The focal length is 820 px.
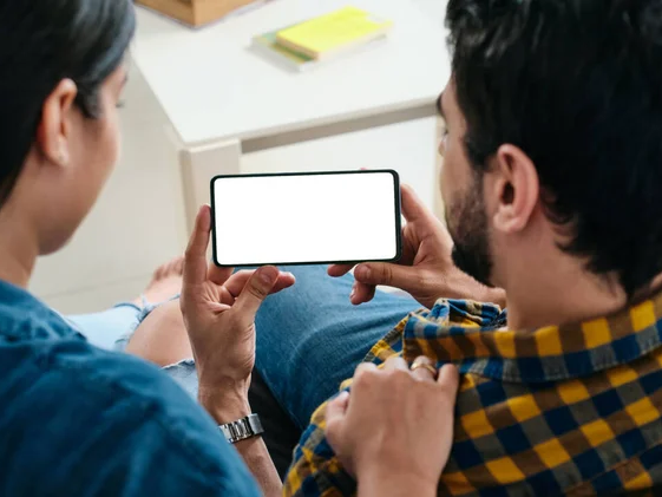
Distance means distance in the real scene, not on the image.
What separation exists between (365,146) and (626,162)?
1.33 m

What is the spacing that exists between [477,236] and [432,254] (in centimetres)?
25

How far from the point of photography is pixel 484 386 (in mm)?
667

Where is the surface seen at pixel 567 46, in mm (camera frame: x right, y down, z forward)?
(168, -144, 581)

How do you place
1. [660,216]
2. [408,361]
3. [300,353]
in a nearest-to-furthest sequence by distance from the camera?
[660,216] → [408,361] → [300,353]

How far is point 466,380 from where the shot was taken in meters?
0.69

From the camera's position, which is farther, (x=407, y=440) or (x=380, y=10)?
(x=380, y=10)

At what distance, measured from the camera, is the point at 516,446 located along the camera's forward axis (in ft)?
2.09

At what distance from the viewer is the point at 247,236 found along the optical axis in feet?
3.00

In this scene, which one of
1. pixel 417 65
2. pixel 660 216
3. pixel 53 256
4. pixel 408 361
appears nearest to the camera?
pixel 660 216

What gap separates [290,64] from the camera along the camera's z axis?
4.05ft

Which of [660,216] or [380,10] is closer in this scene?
[660,216]

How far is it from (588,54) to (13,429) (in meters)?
0.45

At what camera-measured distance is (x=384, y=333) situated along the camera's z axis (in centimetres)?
96

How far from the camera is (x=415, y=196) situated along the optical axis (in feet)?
3.14

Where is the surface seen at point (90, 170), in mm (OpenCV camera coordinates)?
(-188, -61, 640)

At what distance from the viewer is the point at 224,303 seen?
3.09ft

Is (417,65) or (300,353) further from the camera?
(417,65)

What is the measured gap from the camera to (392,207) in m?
0.92

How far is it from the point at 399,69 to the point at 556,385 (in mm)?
706

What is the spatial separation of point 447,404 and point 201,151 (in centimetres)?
56

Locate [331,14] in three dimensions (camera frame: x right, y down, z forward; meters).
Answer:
(0.00, -0.38, 1.32)

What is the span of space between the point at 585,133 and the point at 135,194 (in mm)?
1363
